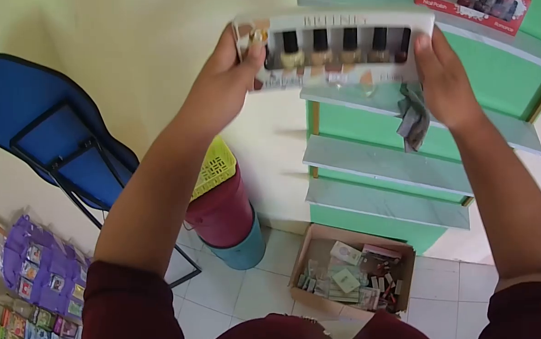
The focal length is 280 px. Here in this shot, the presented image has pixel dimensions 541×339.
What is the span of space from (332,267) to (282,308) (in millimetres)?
338

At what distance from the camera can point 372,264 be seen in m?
1.368

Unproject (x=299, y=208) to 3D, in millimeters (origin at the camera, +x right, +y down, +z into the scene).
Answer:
(135, 183, 1312)

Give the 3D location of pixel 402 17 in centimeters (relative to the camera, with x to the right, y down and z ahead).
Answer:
(13.2, -16.4, 24.3)

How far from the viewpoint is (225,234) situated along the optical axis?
1077 millimetres

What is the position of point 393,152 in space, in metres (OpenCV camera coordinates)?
(0.364, -0.051, 0.780)

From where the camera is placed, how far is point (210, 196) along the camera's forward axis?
3.191ft

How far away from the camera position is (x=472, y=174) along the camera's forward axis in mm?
269

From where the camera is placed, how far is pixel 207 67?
28.0 cm

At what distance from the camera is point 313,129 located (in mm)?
833

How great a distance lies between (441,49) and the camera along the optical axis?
0.787ft

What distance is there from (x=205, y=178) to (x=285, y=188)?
367 millimetres

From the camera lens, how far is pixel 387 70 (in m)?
0.289

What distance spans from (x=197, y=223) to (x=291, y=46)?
2.746 feet

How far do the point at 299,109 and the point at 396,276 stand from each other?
1057 millimetres

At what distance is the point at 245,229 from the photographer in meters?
1.190

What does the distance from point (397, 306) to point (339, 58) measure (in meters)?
1.341

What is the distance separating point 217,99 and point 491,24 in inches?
19.06
